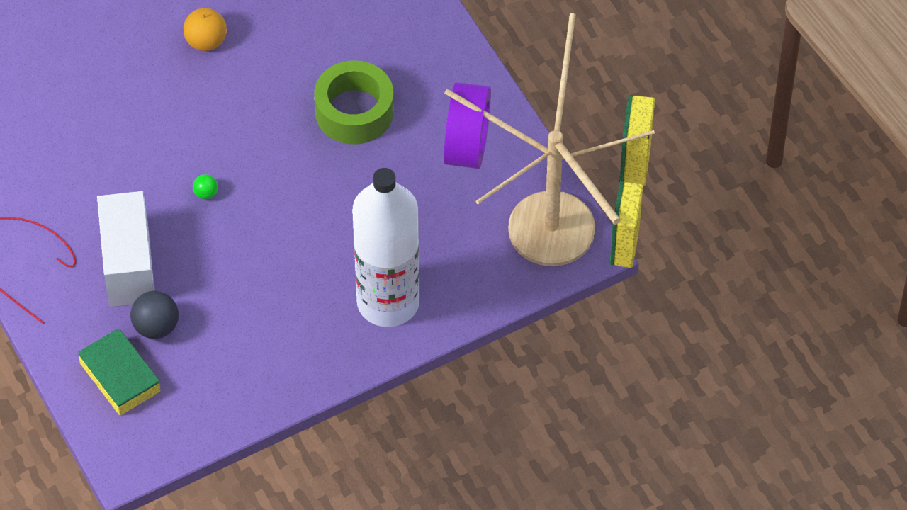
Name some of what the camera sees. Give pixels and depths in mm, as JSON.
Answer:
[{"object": "sponge", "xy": [638, 146], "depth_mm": 4646}, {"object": "ball", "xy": [154, 314], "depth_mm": 4646}]

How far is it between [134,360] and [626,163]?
0.73m

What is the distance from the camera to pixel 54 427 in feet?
18.22

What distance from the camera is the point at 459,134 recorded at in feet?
15.18

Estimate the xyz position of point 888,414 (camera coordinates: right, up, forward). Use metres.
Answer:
(0.717, -0.263, 5.565)

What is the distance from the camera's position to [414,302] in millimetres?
4691

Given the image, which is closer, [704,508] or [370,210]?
[370,210]

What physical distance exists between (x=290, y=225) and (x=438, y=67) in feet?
1.14

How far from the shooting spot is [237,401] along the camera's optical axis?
15.237ft

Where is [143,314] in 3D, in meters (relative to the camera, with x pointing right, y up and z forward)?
(-0.426, -0.081, 4.648)

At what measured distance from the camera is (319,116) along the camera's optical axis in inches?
191.48

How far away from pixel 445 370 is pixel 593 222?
88.5 centimetres

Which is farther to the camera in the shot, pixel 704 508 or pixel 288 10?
pixel 704 508

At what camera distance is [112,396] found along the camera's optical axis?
4.61 metres

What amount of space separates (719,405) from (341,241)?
1.03 m

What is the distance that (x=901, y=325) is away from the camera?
5655mm

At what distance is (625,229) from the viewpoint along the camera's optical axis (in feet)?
14.80

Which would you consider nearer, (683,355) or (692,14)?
(683,355)
